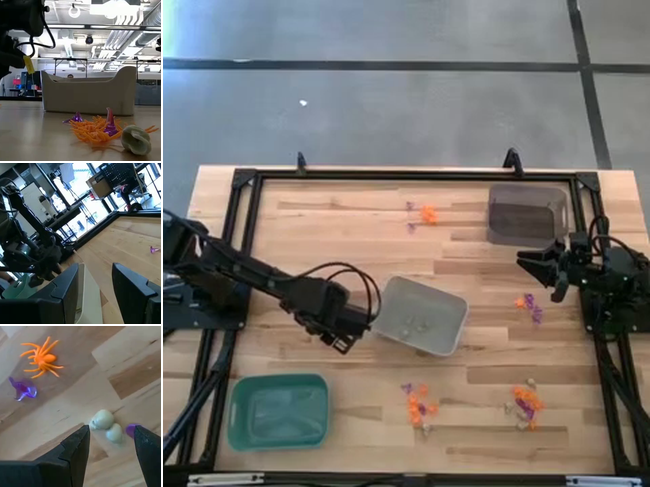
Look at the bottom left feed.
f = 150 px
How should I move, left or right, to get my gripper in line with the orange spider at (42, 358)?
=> left
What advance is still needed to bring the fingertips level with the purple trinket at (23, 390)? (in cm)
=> 2.5
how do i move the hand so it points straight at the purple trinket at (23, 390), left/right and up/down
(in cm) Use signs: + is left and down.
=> [7.6, -2.7]
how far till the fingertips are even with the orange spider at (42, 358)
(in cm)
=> 1.9
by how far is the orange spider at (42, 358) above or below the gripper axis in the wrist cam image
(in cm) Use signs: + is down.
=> -5.3
